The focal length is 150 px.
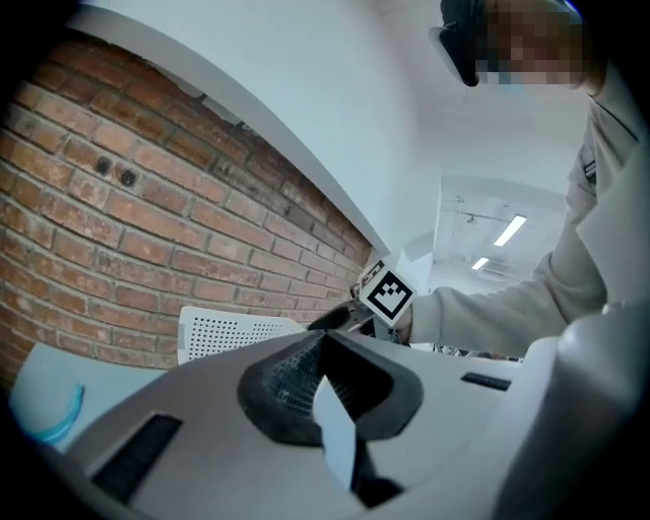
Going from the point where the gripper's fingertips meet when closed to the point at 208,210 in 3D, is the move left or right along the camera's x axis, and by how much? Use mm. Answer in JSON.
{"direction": "left", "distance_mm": 278}

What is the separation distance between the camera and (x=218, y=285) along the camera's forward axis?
356 millimetres

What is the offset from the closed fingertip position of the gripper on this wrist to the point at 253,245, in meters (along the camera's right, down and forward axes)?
(-0.206, -0.087, 0.300)

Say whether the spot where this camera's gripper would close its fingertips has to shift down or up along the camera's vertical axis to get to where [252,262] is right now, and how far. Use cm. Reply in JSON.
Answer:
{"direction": "up", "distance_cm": 3.8}

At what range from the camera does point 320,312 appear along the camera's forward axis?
0.71 m

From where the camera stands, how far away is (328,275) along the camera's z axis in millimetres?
700

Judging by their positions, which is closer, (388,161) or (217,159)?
(217,159)

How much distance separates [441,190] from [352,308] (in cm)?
139.4

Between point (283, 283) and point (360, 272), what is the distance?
55.0cm

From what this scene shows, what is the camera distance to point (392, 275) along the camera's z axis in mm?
202

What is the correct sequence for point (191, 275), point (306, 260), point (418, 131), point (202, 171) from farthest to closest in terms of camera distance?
point (418, 131), point (306, 260), point (191, 275), point (202, 171)

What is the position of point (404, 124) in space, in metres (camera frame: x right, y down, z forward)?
(0.531, -0.872, 0.747)

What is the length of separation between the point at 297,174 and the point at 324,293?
51.0cm

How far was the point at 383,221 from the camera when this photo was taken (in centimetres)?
70.6

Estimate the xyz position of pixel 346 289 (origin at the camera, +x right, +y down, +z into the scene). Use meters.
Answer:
(0.132, 0.188, 0.859)

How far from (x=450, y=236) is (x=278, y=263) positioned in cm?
454.9

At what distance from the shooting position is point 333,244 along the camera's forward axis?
67.7 centimetres

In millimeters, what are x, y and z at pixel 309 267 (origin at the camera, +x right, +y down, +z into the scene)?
(-56, 41, 596)

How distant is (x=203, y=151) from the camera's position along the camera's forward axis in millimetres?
254

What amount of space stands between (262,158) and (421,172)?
3.382ft

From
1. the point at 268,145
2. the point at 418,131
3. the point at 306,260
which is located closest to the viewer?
the point at 268,145

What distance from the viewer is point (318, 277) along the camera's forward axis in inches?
25.53

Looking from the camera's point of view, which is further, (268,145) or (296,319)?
(296,319)

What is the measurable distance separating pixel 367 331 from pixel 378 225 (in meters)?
0.56

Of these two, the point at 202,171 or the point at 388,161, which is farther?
the point at 388,161

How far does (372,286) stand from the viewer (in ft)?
0.66

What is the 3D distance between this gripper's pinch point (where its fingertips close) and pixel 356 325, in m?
0.11
